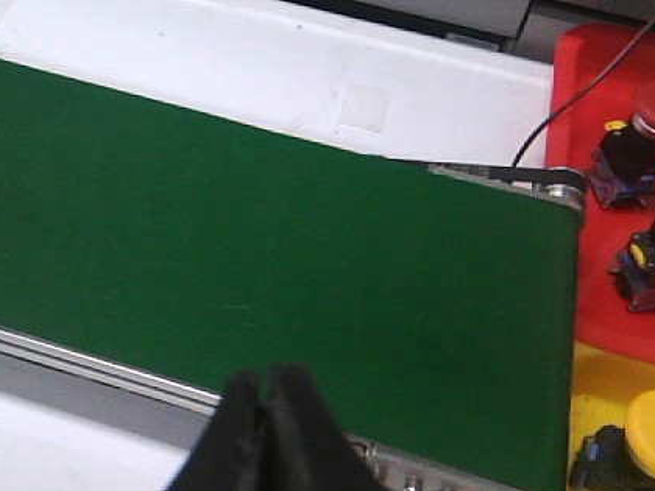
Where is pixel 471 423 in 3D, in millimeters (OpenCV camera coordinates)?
(57, 71, 319)

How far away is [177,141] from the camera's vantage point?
383mm

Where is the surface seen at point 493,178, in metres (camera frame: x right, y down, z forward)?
(0.085, -0.035, 0.402)

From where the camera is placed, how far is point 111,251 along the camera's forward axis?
1.123 ft

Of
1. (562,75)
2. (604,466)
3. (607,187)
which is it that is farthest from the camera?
(562,75)

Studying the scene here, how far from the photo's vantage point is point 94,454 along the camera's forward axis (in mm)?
361

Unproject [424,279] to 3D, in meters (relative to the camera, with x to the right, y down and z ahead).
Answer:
(0.044, 0.015, 0.356)

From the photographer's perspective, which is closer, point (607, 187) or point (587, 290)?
point (587, 290)

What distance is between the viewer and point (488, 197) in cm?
38.7

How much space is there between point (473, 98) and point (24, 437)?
35.4 cm

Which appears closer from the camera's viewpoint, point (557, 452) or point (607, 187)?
point (557, 452)

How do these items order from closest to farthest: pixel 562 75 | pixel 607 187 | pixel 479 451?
pixel 479 451, pixel 607 187, pixel 562 75

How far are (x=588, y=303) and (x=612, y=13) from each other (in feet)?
0.67

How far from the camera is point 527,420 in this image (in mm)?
323

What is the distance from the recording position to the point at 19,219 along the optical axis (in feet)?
1.13

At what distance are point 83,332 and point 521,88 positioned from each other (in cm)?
35.7

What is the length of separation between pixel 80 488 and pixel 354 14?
385mm

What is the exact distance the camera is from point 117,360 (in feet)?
1.03

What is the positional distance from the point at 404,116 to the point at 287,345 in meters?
0.24

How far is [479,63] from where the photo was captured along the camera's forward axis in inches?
21.79

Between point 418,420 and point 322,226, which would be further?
point 322,226

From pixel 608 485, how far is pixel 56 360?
243 mm

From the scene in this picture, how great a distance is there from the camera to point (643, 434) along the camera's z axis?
0.32m
